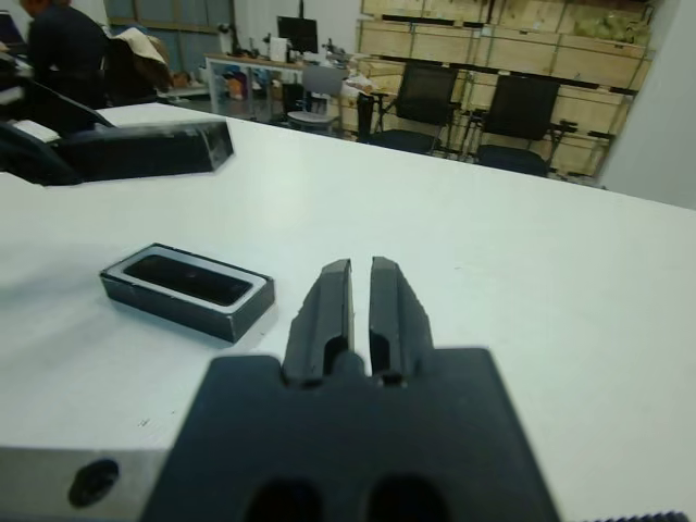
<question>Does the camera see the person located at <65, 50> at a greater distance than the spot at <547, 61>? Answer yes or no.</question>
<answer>no</answer>
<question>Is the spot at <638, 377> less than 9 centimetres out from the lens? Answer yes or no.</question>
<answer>no</answer>
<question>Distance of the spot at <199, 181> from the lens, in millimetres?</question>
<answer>roughly 438 millimetres</answer>
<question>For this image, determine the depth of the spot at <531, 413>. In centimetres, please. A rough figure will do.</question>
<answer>roughly 19 centimetres</answer>
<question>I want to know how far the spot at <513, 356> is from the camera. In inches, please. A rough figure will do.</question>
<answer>roughly 9 inches</answer>
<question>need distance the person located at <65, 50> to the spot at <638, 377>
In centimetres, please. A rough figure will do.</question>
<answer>roughly 253 centimetres</answer>
